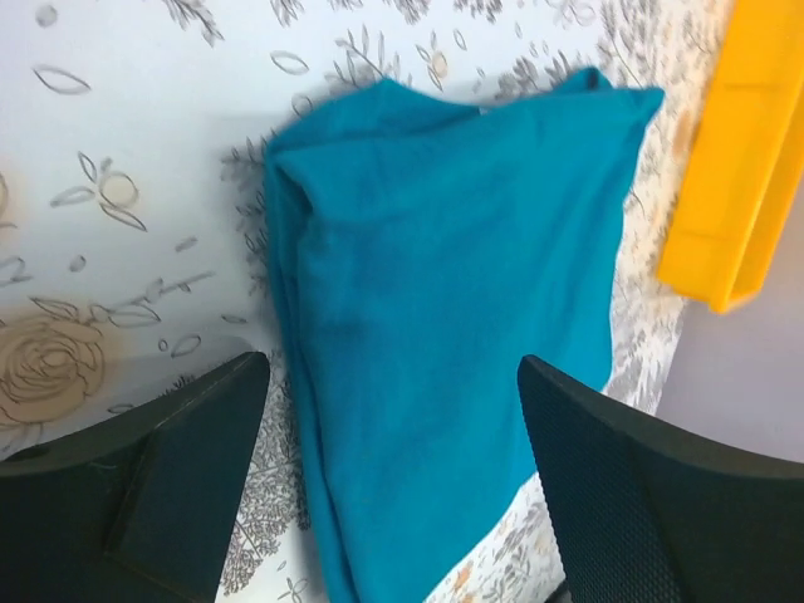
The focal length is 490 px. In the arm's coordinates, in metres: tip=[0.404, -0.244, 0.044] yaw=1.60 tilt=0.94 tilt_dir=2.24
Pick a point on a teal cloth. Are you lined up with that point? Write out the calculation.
Teal cloth: at (445, 235)
Going straight down, the gripper lands at: (353, 350)
Offset right in the picture ≈ 0.046 m
Offset up in the picture ≈ 0.030 m
Picture right, in the arm's axes = (cos(yaw), sin(yaw)) = (cos(1.60), sin(1.60)) = (-0.029, 1.000)
Picture up, in the arm's axes = (-sin(yaw), cos(yaw)) = (-1.000, -0.029)
Move = offset right * picture right + offset up * picture up = 0.046 * (-0.029, 1.000) + 0.030 * (-1.000, -0.029) = (-0.031, 0.045) m
Goal = tip + move = (0.404, -0.244) + (-0.031, 0.045) = (0.373, -0.199) m
Length of the move = sqrt((-0.031)^2 + 0.045^2) = 0.055 m
Lined up (within 0.02 m)? 0.055 >= 0.02, so no
